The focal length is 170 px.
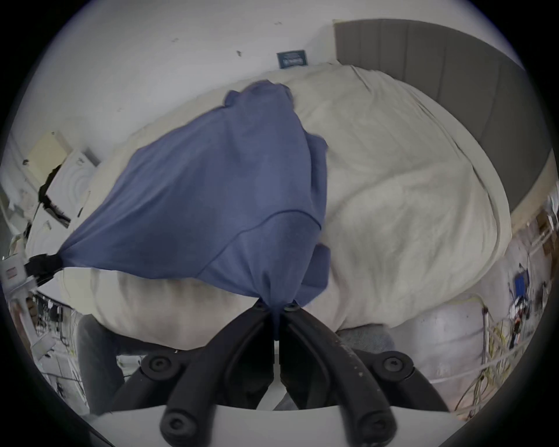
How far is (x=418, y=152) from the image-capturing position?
7.94 inches

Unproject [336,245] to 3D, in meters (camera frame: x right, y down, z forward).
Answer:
(0.060, 0.023, 0.169)

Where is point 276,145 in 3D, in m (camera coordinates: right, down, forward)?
(-0.005, -0.118, 0.232)

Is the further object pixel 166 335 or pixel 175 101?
pixel 175 101

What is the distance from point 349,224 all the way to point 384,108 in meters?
0.332

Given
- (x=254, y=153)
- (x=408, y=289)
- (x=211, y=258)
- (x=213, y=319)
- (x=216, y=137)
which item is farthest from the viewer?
(x=216, y=137)

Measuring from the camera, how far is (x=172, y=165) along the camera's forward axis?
0.289 meters

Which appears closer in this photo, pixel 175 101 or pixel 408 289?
pixel 408 289

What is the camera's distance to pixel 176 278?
187mm

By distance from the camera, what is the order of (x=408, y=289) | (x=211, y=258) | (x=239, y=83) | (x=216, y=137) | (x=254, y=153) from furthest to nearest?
(x=239, y=83) → (x=216, y=137) → (x=254, y=153) → (x=211, y=258) → (x=408, y=289)

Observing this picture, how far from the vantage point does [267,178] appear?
0.209 meters

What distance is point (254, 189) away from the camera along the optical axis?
0.689ft

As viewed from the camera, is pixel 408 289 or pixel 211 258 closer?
pixel 408 289

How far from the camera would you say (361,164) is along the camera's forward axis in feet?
0.694

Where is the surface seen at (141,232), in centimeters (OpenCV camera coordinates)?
(-24.3, 1.6, 22.3)

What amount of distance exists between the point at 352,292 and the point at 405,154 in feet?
0.767

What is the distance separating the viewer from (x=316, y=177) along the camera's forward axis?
20.3cm

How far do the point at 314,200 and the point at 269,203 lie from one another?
0.053m

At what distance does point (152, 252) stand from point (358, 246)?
0.940 feet

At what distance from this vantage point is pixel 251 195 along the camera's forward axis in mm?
208

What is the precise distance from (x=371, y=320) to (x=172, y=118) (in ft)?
3.063

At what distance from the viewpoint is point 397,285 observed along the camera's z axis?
0.137 metres

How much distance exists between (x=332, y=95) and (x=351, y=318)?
0.467 meters
